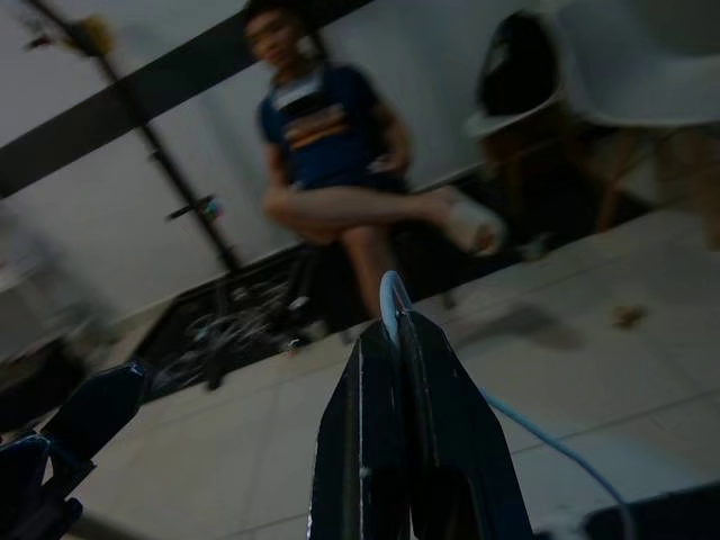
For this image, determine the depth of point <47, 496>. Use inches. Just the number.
8.9
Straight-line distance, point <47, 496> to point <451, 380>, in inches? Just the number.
9.6
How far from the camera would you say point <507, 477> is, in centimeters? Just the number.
6.7
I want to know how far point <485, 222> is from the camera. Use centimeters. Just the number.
103.6
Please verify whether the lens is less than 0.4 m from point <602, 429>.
no
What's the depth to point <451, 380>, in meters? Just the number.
0.080
